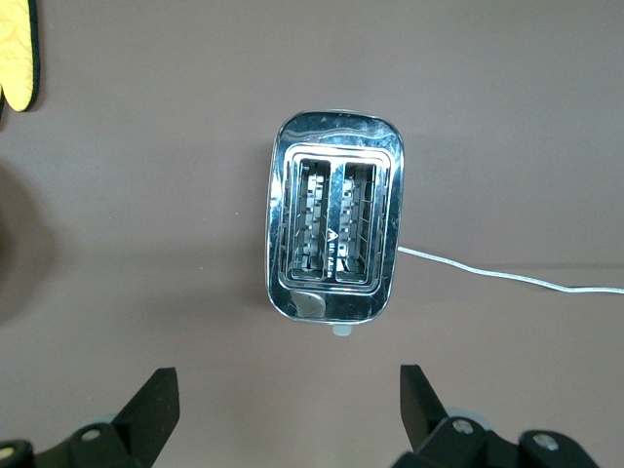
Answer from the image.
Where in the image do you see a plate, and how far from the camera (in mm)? There isn't a plate in this view.
